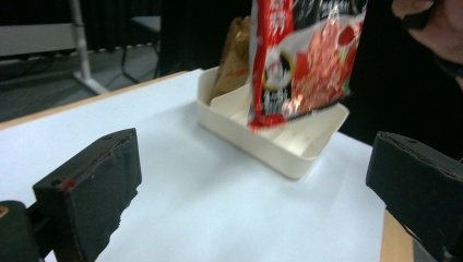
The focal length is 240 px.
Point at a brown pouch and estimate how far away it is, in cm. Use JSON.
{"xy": [235, 56], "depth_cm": 38.3}
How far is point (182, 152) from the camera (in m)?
0.367
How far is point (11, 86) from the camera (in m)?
1.480
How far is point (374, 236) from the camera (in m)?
0.308
